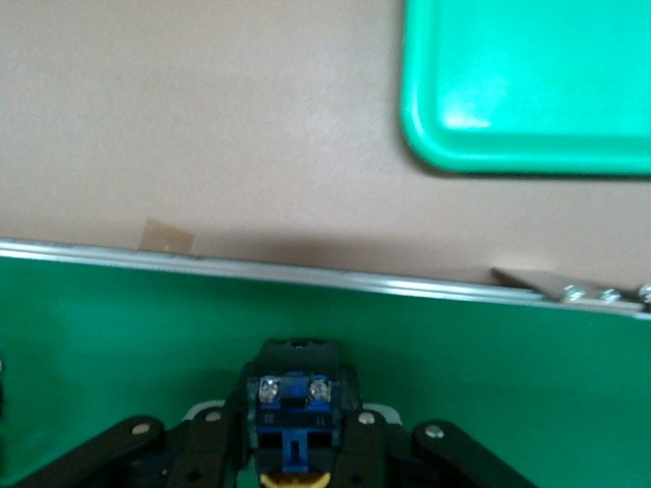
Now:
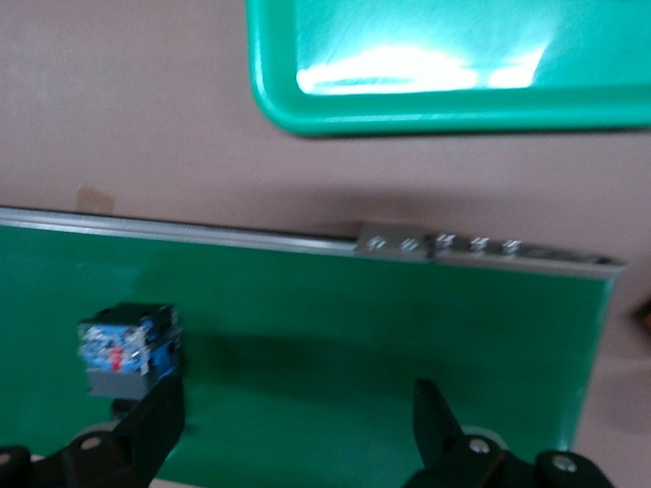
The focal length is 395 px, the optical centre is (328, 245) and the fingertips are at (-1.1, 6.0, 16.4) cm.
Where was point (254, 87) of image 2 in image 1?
[407, 117]
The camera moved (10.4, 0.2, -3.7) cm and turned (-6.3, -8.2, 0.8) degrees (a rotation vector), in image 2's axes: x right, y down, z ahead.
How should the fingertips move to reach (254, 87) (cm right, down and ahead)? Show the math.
Match in image 1: (407, 117)
Lens distortion: small
Without the rotation = (407, 117) rotated by (6.3, 8.2, -0.8) degrees = (471, 59)
Disparity in x = 471 - 254 = 217 px
Pixels from centre = 471 - 328 = 143 px
Depth = (focal length * move right - pixels from centre * move ahead) / disparity = (395 * 10.4 - 143 * (-3.7)) / 217 = (4108 - (-529.1)) / 217 = 4637.1 / 217 = 21.4 cm
Right of the camera = (x - centre x) * depth / focal length = (254 - 328) * 21.4 / 395 = -4.0 cm
Down from the camera = (y - centre y) * depth / focal length = (87 - 245) * 21.4 / 395 = -8.6 cm
Offset = (right, down, depth) - fingertips = (-4.0, -8.6, 21.4) - (-1.1, 6.0, 16.4) = (-2.9, -14.6, 5.0) cm
Between the fingers? no
